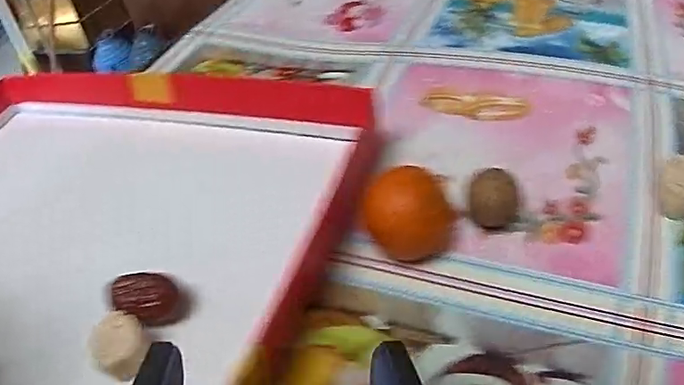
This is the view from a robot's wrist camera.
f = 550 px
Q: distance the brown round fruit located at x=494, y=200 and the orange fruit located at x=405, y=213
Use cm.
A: Looks like 3.5cm.
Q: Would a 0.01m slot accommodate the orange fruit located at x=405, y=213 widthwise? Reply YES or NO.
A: NO
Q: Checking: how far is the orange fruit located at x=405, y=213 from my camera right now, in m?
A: About 0.177m from the camera.
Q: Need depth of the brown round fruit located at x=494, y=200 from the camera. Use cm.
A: 18.3cm, roughly.
